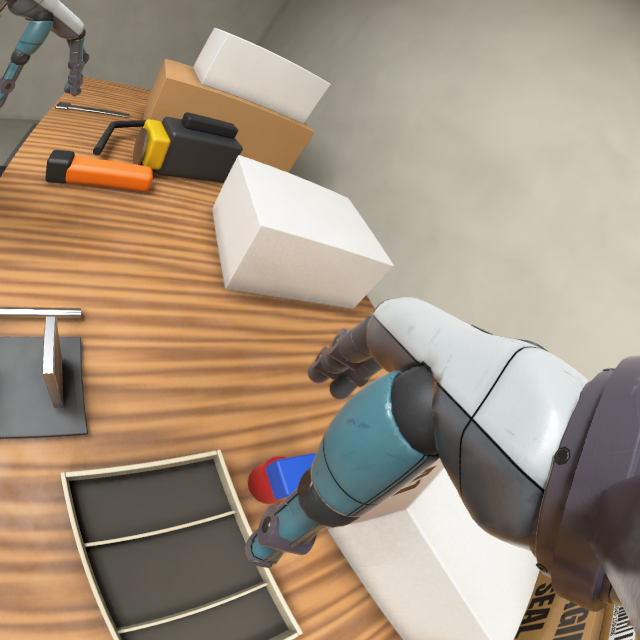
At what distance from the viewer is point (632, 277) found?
0.547m

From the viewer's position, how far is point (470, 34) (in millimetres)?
808

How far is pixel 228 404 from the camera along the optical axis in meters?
0.440

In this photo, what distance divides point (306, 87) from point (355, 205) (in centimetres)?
56.8

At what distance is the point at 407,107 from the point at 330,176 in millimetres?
506

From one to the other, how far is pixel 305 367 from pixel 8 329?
502mm

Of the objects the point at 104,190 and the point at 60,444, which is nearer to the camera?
the point at 60,444

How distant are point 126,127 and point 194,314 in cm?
69.0

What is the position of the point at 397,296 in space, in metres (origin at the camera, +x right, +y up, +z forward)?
(0.290, 0.088, 1.156)

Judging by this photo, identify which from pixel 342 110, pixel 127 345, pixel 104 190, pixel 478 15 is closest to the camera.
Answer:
pixel 127 345

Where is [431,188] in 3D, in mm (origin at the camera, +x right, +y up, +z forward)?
(405, 478, 1033)

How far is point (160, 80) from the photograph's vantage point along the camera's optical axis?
70.7 cm

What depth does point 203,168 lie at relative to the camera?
0.749m

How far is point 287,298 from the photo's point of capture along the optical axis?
67.0cm

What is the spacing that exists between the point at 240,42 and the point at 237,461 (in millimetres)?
1034

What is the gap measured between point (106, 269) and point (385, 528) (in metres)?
0.568

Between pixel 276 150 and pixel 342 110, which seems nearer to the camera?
pixel 276 150

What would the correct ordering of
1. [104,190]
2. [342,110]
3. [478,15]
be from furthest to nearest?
[342,110]
[478,15]
[104,190]

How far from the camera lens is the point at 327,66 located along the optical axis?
4.733 ft

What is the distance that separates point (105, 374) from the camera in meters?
0.352

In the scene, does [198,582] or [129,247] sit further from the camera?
[129,247]

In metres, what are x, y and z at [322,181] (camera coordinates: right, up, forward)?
(0.012, 0.688, 1.470)

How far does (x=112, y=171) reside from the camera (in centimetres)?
53.1
